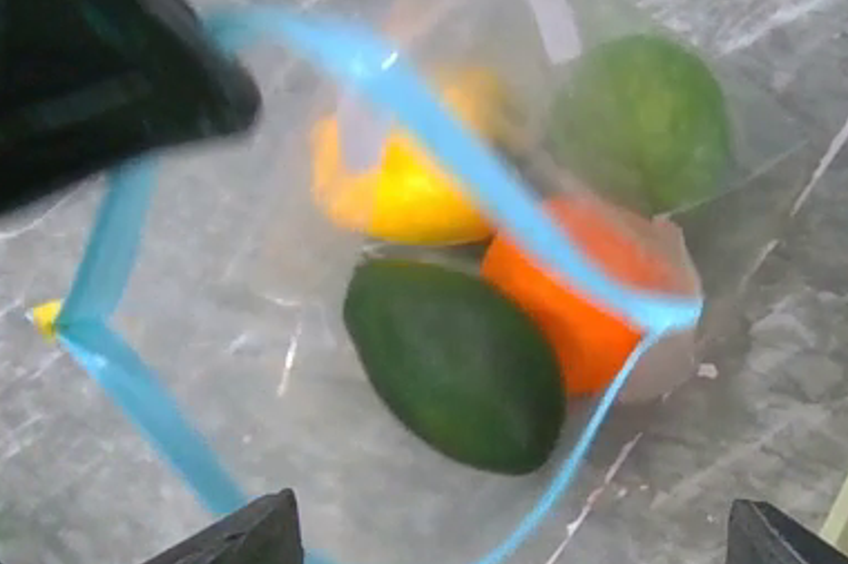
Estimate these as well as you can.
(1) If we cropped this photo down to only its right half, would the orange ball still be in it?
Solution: yes
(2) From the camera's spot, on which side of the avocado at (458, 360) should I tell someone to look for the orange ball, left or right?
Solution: right
